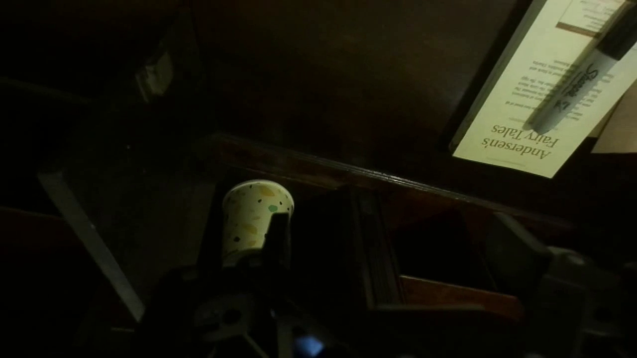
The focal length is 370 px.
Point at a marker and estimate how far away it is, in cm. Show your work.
Location: (572, 87)
Edge pixels: (580, 63), (599, 79)
Apparent size = sqrt((599 - 580)**2 + (79 - 63)**2) = 25 px
Real size ~ 2.1 cm
Depth = focal length * real size / apparent size = 370 * 2.1 / 25 = 31.1 cm
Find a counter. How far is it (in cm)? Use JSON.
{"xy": [339, 84], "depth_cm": 36.0}
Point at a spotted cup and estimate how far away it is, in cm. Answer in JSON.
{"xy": [255, 213], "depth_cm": 39.2}
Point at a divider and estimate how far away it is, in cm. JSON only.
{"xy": [375, 249], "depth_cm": 37.2}
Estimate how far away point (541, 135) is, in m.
0.386
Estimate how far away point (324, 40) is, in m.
0.329
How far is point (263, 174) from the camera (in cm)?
41.8
